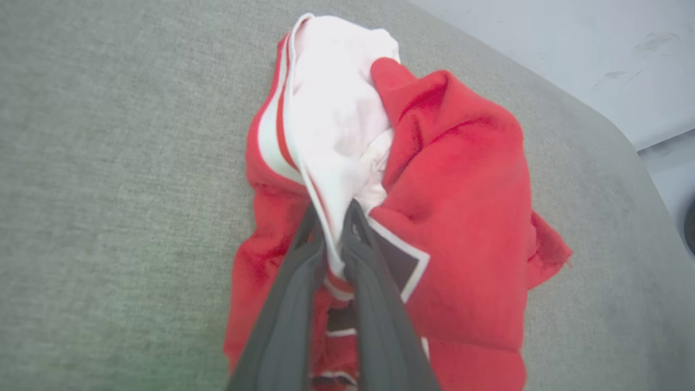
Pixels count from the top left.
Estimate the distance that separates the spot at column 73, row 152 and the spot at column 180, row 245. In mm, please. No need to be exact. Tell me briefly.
Straight line: 60 mm.

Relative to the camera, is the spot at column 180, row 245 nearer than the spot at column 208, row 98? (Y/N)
Y

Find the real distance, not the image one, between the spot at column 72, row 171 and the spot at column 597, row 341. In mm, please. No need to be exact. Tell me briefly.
About 360 mm.

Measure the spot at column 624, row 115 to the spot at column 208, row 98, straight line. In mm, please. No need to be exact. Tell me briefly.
About 1090 mm.

